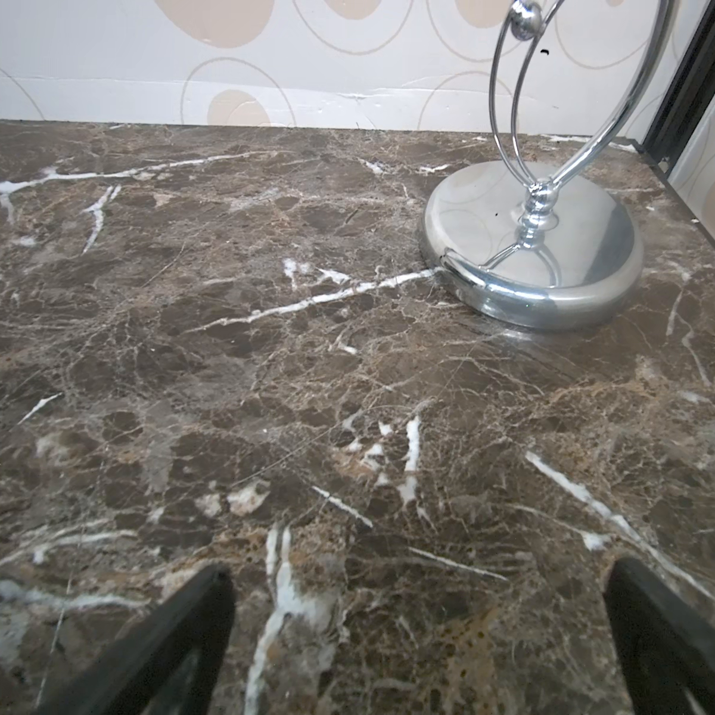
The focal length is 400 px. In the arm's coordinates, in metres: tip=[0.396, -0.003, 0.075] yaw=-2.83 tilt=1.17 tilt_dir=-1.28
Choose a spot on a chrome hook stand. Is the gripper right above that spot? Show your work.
Chrome hook stand: at (532, 261)
Spot straight below the gripper: (409, 630)
Offset right in the image ≈ 0.068 m
Offset up in the image ≈ 0.173 m
Image right, in the arm's axes = (cos(yaw), sin(yaw)) = (cos(-2.83), sin(-2.83)) = (-0.952, -0.307)
Image up, in the arm's axes = (-sin(yaw), cos(yaw)) = (0.307, -0.952)
Move = offset right × image right + offset up × image up = 0.068 × (-0.952, -0.307) + 0.173 × (0.307, -0.952) = (-0.012, -0.186) m
Goal = tip + move = (0.396, -0.003) + (-0.012, -0.186) = (0.384, -0.189) m
Length of the move = √((-0.012)² + (-0.186)²) = 0.186 m
Lined up (within 0.02 m)? 0.186 ≥ 0.02, so no
